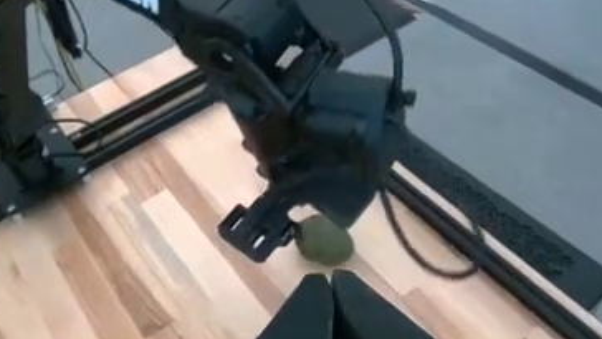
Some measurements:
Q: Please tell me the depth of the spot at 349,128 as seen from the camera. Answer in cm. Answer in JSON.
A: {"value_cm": 38.0}
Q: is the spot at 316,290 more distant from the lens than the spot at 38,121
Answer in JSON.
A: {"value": false}
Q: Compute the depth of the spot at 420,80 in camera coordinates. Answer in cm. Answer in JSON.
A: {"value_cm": 222.8}
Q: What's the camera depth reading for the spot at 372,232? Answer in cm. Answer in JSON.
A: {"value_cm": 67.7}
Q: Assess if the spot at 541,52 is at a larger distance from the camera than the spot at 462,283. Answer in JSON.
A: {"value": true}
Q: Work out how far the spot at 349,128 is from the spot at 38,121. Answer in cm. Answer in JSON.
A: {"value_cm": 48.0}
